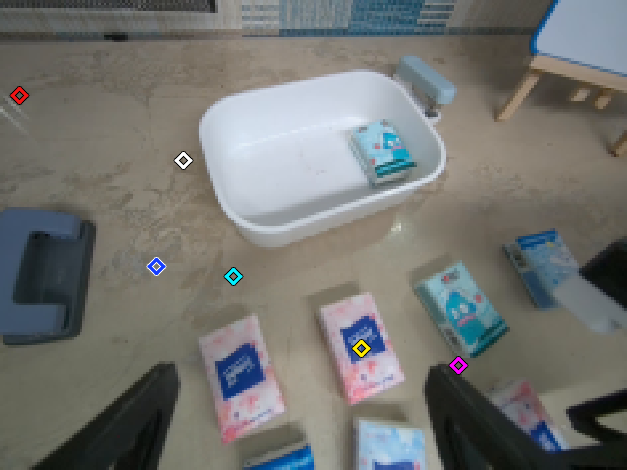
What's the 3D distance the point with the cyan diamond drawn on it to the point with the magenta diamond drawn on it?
0.230 m
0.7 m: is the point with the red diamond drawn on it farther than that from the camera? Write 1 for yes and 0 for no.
0
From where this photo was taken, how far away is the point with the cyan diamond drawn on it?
0.263 m
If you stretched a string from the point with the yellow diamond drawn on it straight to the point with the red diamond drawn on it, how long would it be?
0.499 m
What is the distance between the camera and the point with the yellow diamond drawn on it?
0.224 m
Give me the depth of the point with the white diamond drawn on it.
0.311 m
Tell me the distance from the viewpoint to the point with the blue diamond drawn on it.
0.257 m
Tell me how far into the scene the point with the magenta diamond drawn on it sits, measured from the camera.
0.257 m
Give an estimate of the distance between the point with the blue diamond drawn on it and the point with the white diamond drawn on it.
0.125 m
